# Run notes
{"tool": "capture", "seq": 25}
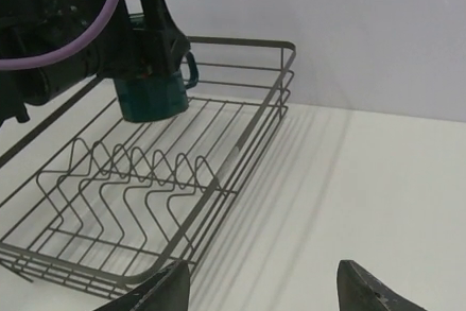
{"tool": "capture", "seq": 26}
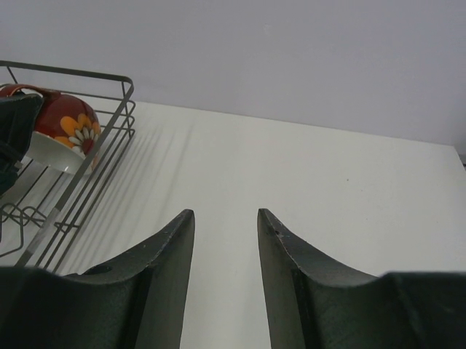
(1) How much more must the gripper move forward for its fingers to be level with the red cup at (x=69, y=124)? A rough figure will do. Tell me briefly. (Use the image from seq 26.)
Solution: About 8 inches along the axis.
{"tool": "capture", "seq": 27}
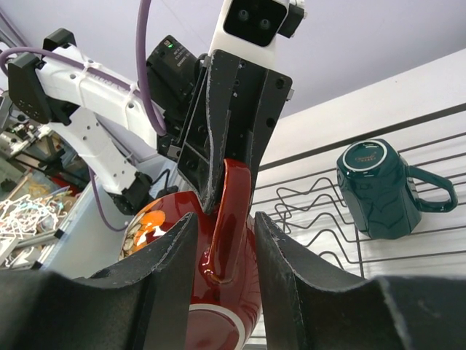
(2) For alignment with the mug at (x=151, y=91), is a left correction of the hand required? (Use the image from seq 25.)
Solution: yep
